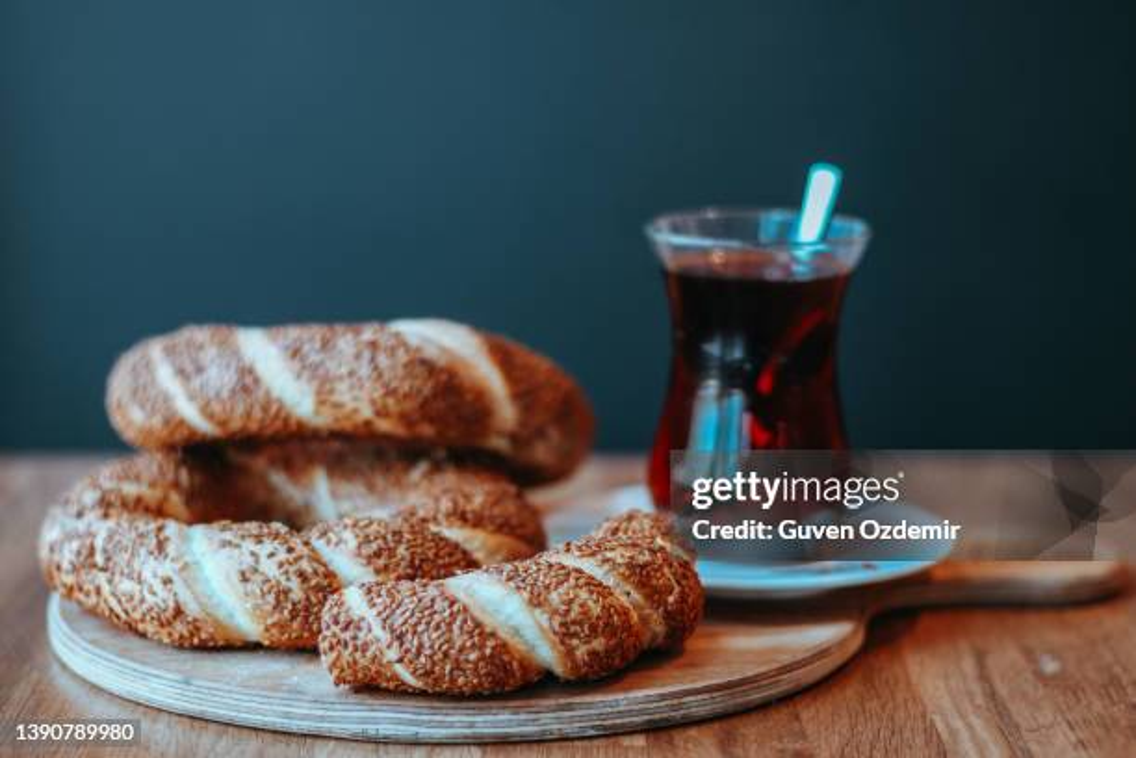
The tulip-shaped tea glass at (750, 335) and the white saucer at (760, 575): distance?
Approximately 7.1 centimetres.

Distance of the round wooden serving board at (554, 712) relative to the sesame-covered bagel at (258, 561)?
Approximately 9.0 centimetres.

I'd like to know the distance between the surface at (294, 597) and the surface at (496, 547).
Approximately 6.5 centimetres.

